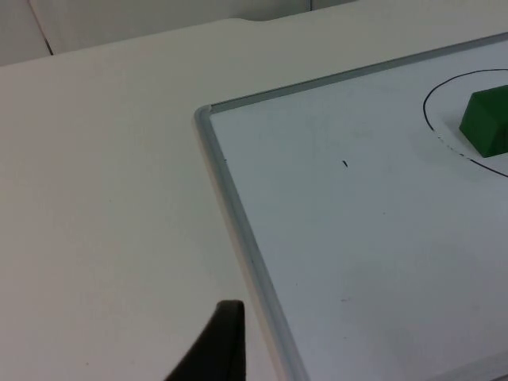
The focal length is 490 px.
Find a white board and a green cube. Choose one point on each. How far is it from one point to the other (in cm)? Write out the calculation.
White board: pixel (378, 225), depth ≈ 46.3 cm
Green cube: pixel (484, 126), depth ≈ 49.8 cm
Difference in the image plane ≈ 15.2 cm
Depth difference = 49.8 - 46.3 = 3.5 cm
Distance = √(difference in the image plane² + depth difference²) = √(15.2² + 3.5²) = 15.6 cm
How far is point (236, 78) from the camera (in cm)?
63.7
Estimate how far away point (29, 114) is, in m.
0.61
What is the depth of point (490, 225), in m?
0.46
